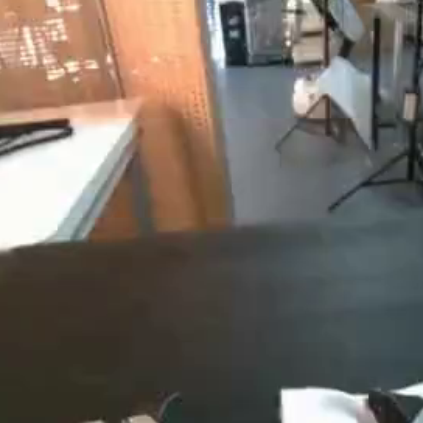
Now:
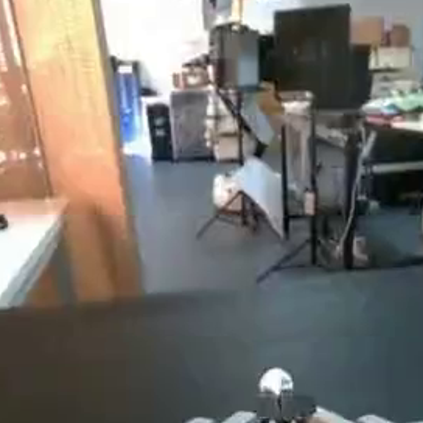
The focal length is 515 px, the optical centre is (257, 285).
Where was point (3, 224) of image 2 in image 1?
[68, 131]
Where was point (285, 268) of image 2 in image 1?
[376, 184]
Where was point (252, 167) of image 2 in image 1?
[339, 67]
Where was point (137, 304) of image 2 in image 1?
[243, 236]
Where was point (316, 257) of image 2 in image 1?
[413, 172]
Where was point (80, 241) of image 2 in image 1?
[157, 152]
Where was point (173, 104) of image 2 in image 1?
[248, 1]
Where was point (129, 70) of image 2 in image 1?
out of view
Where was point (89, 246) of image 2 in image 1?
[168, 157]
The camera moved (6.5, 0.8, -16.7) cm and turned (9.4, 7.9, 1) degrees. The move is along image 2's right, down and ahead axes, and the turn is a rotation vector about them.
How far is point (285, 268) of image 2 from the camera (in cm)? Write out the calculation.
Match in image 1: (376, 184)
Lens distortion: small
With the camera's turn undone = (376, 184) rotated by (-9.4, -7.9, -1) degrees = (300, 270)
Disparity in x = 300 - 285 = 15 px
Pixels from centre = 300 - 257 = 43 px
Depth = (focal length * move right - pixels from centre * move ahead) / disparity = (515 * 6.5 - 43 * (-16.7)) / 15 = (3347.5 - (-718.1)) / 15 = 4065.6 / 15 = 271.0 cm
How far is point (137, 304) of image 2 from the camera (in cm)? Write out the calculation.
Match in image 1: (243, 236)
Lens distortion: small
With the camera's turn undone = (243, 236) rotated by (-9.4, -7.9, -1) degrees = (171, 322)
Disparity in x = 171 - 137 = 34 px
Pixels from centre = 171 - 257 = -86 px
Depth = (focal length * move right - pixels from centre * move ahead) / disparity = (515 * 6.5 - (-86) * (-16.7)) / 34 = (3347.5 - 1436.2) / 34 = 1911.3 / 34 = 56.2 cm
